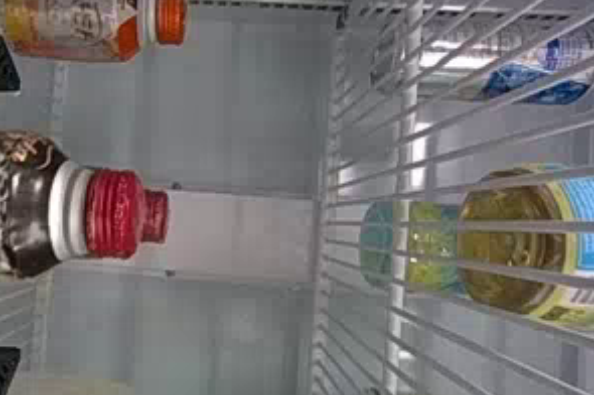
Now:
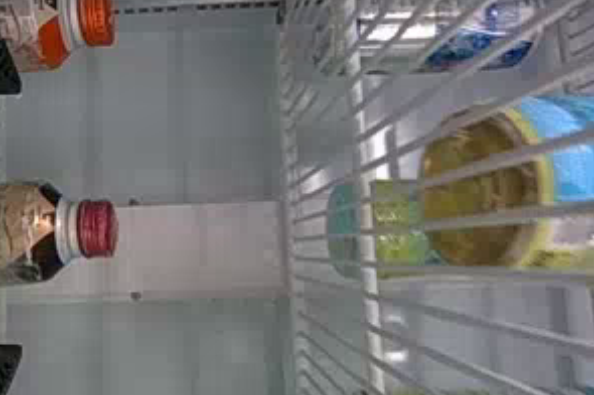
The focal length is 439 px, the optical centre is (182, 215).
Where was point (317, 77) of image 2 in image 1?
[372, 93]
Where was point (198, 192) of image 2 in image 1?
[239, 183]
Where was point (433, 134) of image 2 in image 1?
[477, 183]
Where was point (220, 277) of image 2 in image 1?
[251, 265]
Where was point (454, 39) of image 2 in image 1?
[511, 74]
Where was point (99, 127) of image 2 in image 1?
[152, 111]
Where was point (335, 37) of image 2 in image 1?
[396, 62]
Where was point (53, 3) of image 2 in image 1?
[134, 2]
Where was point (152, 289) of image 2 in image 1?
[185, 269]
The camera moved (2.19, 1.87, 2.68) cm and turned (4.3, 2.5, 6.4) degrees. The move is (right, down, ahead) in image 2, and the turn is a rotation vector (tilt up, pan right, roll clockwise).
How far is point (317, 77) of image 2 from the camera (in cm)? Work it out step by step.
In image 1: (372, 93)
Lens distortion: small
Corrected for the turn = (372, 93) rotated by (-4.3, -2.5, -6.4) degrees = (334, 111)
Parallax in y = 111 - 77 = 34 px
Pixels from centre = 111 - 215 = -104 px
Depth = (focal length * move down - pixels from centre * move ahead) / parallax = (439 * 1.87 - (-104) * 2.68) / 34 = (820.93 - (-278.72)) / 34 = 1099.65 / 34 = 32.3 cm
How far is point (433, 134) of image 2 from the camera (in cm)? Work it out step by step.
In image 1: (477, 183)
Lens distortion: small
Corrected for the turn = (477, 183) rotated by (-4.3, -2.5, -6.4) degrees = (445, 186)
Parallax in y = 186 - 134 = 52 px
Pixels from centre = 186 - 215 = -29 px
Depth = (focal length * move down - pixels from centre * move ahead) / parallax = (439 * 1.87 - (-29) * 2.68) / 52 = (820.93 - (-77.72)) / 52 = 898.65 / 52 = 17.3 cm
